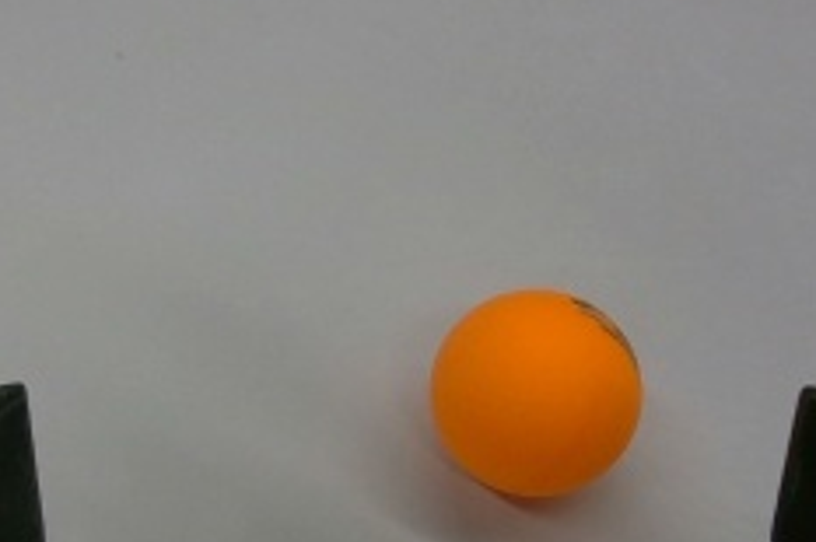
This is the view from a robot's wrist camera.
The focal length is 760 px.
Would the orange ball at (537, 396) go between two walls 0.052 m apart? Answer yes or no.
yes

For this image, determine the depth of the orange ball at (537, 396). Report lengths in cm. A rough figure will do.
It's about 13 cm away.

